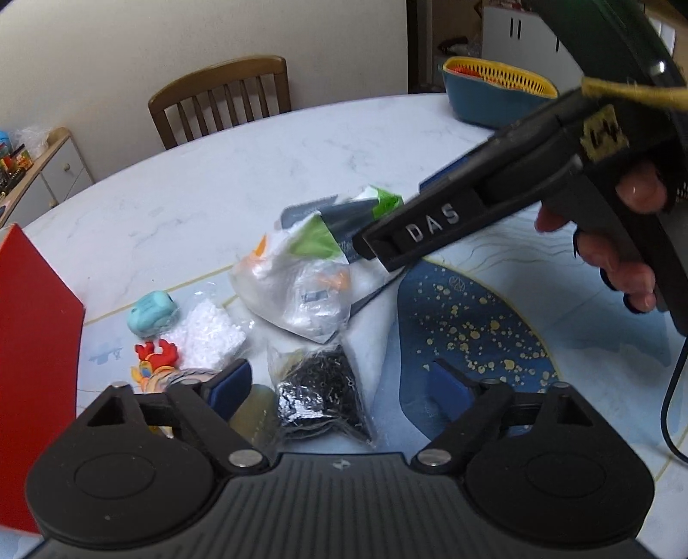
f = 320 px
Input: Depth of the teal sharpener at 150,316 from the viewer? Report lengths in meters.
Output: about 0.193 meters
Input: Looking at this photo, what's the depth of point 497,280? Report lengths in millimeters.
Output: about 213 millimeters
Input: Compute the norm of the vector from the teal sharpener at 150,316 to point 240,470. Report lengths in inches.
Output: about 7.0 inches
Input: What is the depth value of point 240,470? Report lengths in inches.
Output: about 2.2 inches
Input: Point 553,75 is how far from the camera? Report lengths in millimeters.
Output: about 1354 millimeters
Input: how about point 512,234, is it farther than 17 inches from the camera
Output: no
